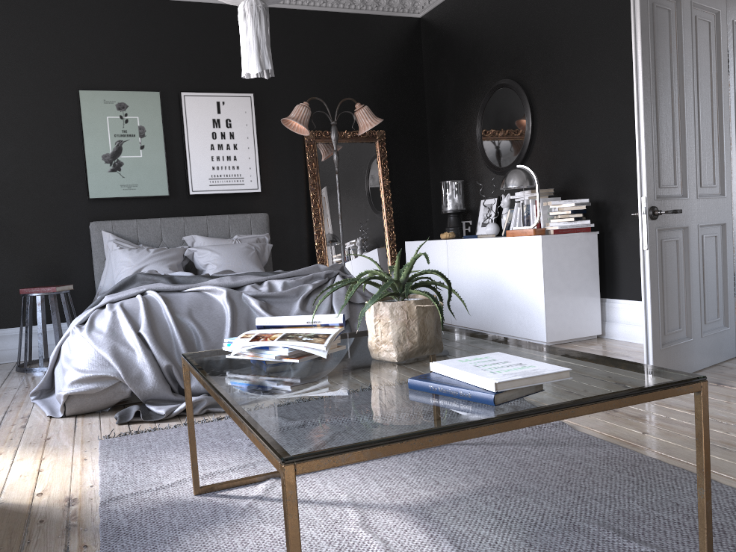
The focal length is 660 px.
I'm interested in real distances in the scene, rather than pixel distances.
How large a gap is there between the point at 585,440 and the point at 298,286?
7.74 ft

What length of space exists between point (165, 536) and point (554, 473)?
4.74 ft

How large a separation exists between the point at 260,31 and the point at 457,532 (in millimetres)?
2627

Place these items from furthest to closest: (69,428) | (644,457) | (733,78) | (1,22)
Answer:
(1,22)
(733,78)
(69,428)
(644,457)

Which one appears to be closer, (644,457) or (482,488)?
(482,488)

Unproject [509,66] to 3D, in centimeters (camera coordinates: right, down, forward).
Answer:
(137, -202, 642)

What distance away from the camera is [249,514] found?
236 centimetres

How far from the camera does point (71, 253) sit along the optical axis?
21.4 feet

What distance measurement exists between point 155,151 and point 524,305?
13.1 feet

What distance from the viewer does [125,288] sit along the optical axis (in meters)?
4.82

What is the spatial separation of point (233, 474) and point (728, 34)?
408cm

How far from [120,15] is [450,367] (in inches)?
248

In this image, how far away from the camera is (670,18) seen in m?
3.87

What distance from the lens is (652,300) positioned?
3.75 meters

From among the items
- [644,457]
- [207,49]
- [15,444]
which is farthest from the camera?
[207,49]

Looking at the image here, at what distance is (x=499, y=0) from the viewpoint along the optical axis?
255 inches

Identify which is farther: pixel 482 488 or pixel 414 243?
pixel 414 243

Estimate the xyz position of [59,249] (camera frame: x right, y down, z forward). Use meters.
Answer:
(-3.03, -0.26, 6.48)

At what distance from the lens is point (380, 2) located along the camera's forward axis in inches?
303

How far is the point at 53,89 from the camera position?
643 cm

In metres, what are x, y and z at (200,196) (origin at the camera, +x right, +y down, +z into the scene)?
(-1.77, -0.84, 7.00)

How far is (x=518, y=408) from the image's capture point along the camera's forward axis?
146cm

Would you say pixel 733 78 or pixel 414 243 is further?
pixel 414 243
